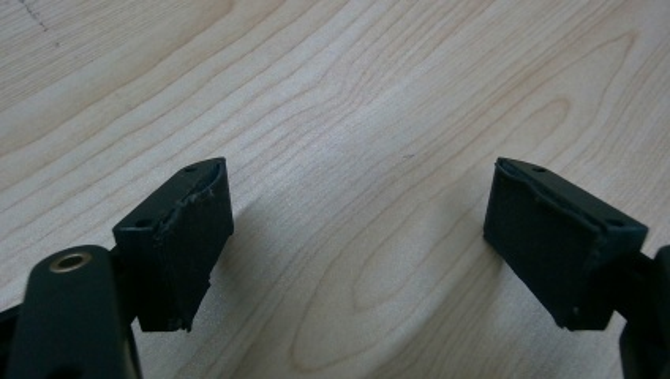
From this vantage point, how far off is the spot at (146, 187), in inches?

Roughly 4 in

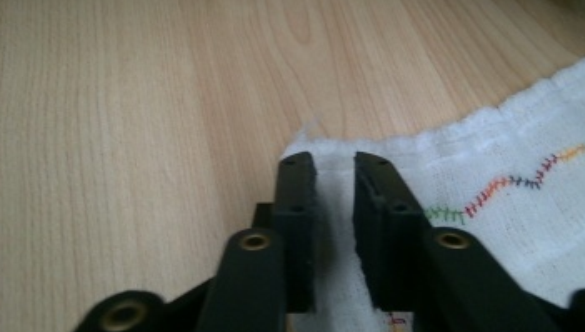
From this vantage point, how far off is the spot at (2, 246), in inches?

Roughly 4 in

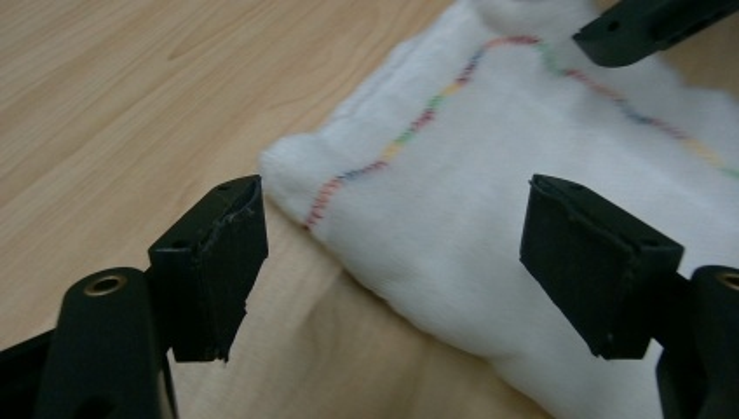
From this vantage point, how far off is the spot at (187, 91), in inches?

Roughly 7 in

